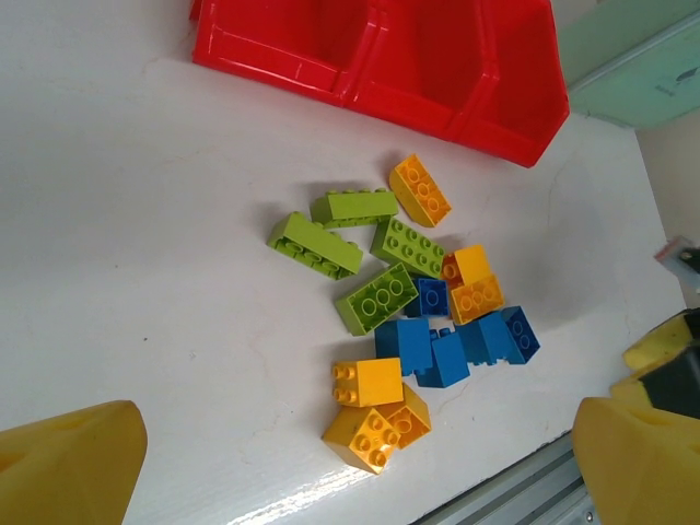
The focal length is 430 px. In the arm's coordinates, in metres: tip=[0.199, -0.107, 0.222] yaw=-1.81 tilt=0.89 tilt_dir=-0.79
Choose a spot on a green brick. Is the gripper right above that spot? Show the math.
Green brick: at (397, 243)
Spot straight below the gripper: (176, 399)
Gap right in the image ≈ 0.154 m
Gap up in the image ≈ 0.118 m
Image right, in the arm's axes = (cos(yaw), sin(yaw)) = (cos(-1.81), sin(-1.81)) = (-0.237, -0.972)
Image up, in the arm's axes = (-sin(yaw), cos(yaw)) = (0.972, -0.237)
Move = gap right · image right + gap up · image up = 0.154 · (-0.237, -0.972) + 0.118 · (0.972, -0.237) = (0.078, -0.178) m
Goal = tip + move = (0.199, -0.107) + (0.078, -0.178) = (0.277, -0.285) m
Length of the move = √(0.078² + (-0.178)²) = 0.194 m
Lined up (within 0.02 m)? 0.194 ≥ 0.02, so no
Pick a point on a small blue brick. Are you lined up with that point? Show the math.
Small blue brick: at (405, 338)
Spot straight below the gripper: (176, 399)
Gap right in the image ≈ 0.156 m
Gap up in the image ≈ 0.041 m
Image right, in the arm's axes = (cos(yaw), sin(yaw)) = (cos(-1.81), sin(-1.81)) = (-0.237, -0.972)
Image up, in the arm's axes = (-sin(yaw), cos(yaw)) = (0.972, -0.237)
Move = gap right · image right + gap up · image up = 0.156 · (-0.237, -0.972) + 0.041 · (0.972, -0.237) = (0.003, -0.161) m
Goal = tip + move = (0.199, -0.107) + (0.003, -0.161) = (0.202, -0.268) m
Length of the move = √(0.003² + (-0.161)²) = 0.161 m
Lined up (within 0.02 m)? 0.161 ≥ 0.02, so no
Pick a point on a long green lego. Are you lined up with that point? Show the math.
Long green lego: at (298, 237)
Spot straight below the gripper: (176, 399)
Gap right in the image ≈ 0.064 m
Gap up in the image ≈ 0.106 m
Image right, in the arm's axes = (cos(yaw), sin(yaw)) = (cos(-1.81), sin(-1.81)) = (-0.237, -0.972)
Image up, in the arm's axes = (-sin(yaw), cos(yaw)) = (0.972, -0.237)
Move = gap right · image right + gap up · image up = 0.064 · (-0.237, -0.972) + 0.106 · (0.972, -0.237) = (0.088, -0.087) m
Goal = tip + move = (0.199, -0.107) + (0.088, -0.087) = (0.287, -0.194) m
Length of the move = √(0.088² + (-0.087)²) = 0.124 m
Lined up (within 0.02 m)? 0.124 ≥ 0.02, so no
